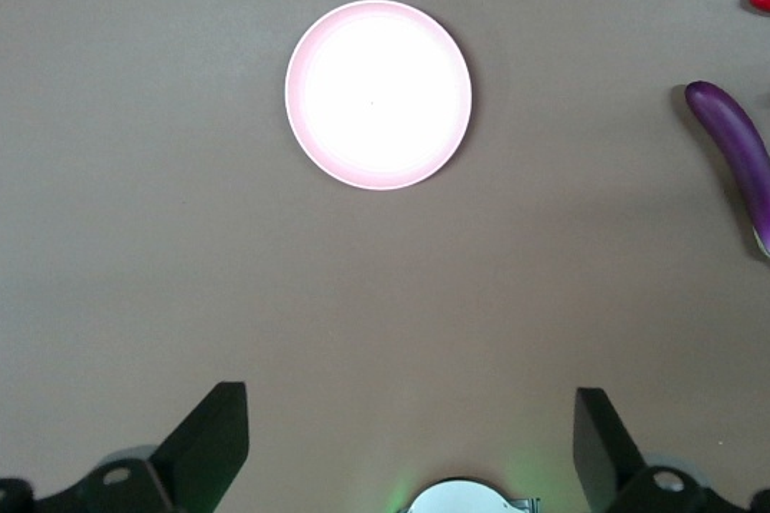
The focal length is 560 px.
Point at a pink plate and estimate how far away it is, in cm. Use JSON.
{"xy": [377, 93], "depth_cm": 59.9}
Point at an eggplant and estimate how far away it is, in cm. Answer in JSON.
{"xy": [740, 164], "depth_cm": 58.6}
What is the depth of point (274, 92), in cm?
61.2
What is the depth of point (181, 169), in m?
0.639
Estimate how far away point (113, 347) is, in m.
0.701
